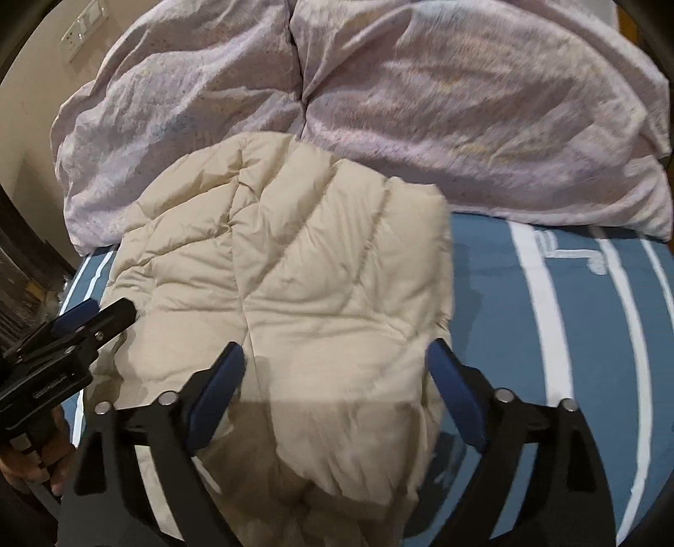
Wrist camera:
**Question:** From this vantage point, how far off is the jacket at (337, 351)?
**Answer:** 11.9 cm.

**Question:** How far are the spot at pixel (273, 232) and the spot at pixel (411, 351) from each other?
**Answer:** 9.3 cm.

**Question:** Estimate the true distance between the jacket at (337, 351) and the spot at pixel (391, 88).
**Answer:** 21.4 cm.

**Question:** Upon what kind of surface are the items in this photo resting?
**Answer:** The items are resting on a blue fabric surface with white stripes, which appears to be a bed.

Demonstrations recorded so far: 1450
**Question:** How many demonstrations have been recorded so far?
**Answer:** A total of 1450 demonstrations have been recorded so far.

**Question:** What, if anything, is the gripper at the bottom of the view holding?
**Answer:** The gripper's jaws are open, and it does not appear to be holding anything.

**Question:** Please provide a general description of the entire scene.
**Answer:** A cream quilted garment, apparently a puffer jacket, lies on a blue and white striped fabric surface, with pale patterned pillows behind it. The open jaws of a black gripper with dark blue pads extend in from the bottom of the view. At the left edge, part of another black device is visible together with a person's fingers.

